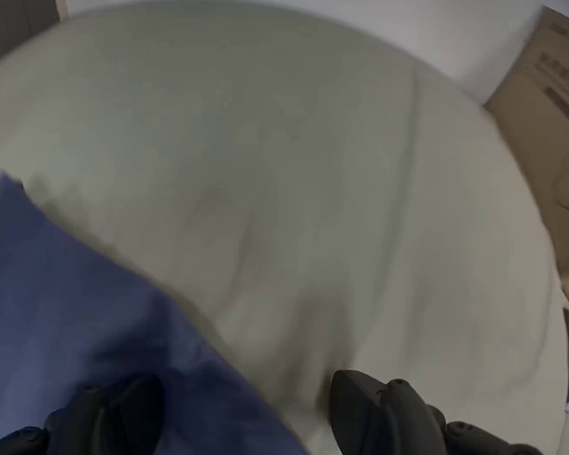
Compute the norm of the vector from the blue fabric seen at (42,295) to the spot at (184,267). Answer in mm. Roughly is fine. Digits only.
74
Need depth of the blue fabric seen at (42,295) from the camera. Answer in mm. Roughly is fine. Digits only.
73
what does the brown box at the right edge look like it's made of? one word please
cardboard
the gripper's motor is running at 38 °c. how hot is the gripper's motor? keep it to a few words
38 °c
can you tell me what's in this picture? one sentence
a blue piece of fabric lies on a rounded, pale grey-beige surface, with black gripper fingers at the bottom and a brown box at the right edge.
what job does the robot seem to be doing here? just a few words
handling a piece of cloth
